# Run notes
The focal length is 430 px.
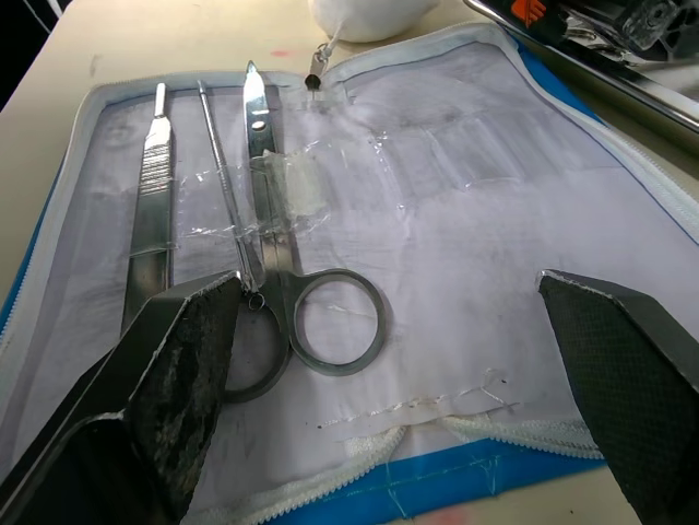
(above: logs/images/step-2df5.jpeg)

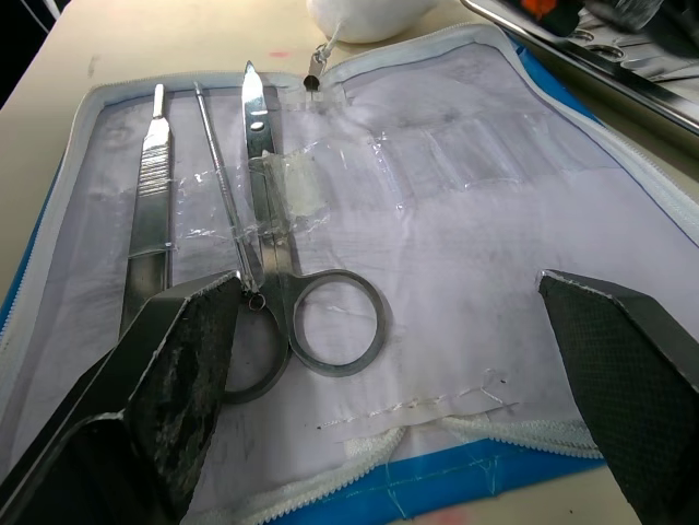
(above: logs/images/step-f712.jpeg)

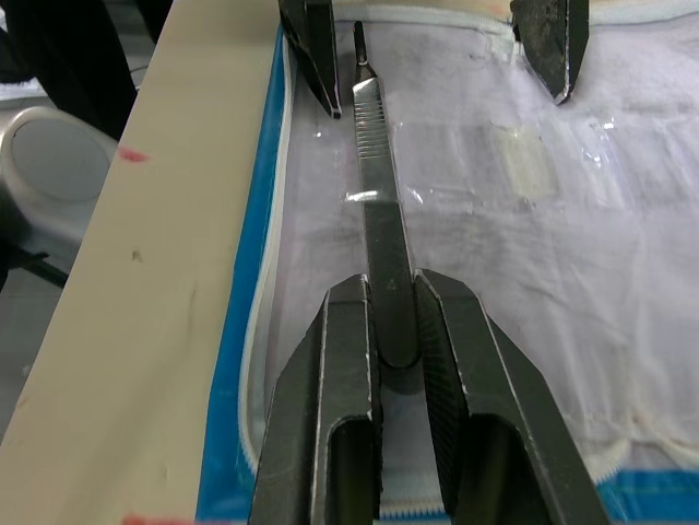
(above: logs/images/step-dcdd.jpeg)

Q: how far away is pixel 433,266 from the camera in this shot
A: 113 millimetres or so.
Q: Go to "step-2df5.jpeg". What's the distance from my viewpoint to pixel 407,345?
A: Around 96 millimetres.
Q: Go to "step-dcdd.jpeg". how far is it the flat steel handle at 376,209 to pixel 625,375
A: Close to 74 millimetres.
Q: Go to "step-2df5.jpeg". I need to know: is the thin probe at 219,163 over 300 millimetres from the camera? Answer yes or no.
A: No.
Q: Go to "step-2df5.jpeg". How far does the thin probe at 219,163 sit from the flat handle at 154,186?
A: Best guess: 21 millimetres.
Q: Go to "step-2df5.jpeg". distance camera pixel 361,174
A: The camera is 131 millimetres from pixel 361,174.
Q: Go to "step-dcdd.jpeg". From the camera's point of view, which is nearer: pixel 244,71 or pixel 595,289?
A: pixel 595,289
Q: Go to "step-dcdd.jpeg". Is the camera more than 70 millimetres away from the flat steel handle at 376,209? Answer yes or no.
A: Yes.
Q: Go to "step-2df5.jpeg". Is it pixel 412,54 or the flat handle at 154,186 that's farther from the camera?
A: It would be pixel 412,54.
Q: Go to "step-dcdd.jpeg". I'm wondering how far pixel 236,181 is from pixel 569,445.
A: ~107 millimetres
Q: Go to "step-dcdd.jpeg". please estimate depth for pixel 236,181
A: 128 millimetres.
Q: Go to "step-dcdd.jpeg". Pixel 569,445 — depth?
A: Around 57 millimetres.
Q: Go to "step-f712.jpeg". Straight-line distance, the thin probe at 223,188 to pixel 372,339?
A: Estimated: 67 millimetres.
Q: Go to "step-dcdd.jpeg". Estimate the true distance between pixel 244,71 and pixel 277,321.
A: Looks like 97 millimetres.
